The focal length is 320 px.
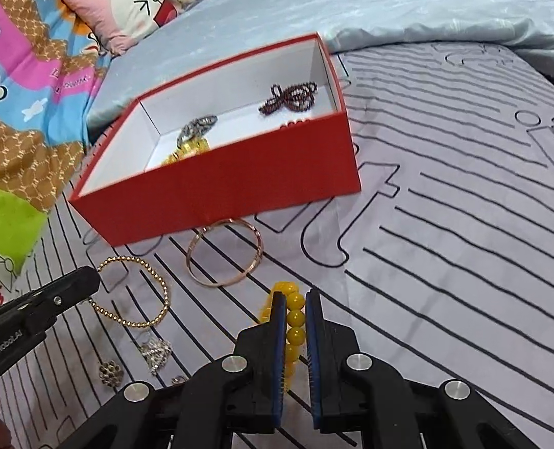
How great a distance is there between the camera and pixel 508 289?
0.455ft

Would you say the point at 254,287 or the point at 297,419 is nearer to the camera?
the point at 297,419

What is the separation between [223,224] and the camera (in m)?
0.24

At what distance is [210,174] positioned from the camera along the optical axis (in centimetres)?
20.3

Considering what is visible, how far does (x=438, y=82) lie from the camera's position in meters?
0.27

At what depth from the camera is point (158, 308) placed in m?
0.21

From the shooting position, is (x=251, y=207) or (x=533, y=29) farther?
(x=533, y=29)

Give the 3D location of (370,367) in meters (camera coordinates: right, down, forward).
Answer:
(0.022, 0.034, 0.068)

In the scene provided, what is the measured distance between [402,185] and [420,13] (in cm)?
33.9

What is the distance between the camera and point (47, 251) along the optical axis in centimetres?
31.3

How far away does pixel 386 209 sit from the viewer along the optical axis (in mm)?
201

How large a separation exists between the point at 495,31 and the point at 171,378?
0.54 meters

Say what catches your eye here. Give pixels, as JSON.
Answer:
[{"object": "yellow bead bracelet", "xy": [293, 320]}]

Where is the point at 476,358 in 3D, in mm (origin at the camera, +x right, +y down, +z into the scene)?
(99, 68, 126)

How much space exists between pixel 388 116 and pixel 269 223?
146 millimetres

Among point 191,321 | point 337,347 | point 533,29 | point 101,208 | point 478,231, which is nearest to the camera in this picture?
point 337,347

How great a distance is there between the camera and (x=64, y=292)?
0.16m

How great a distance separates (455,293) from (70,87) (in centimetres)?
77.7
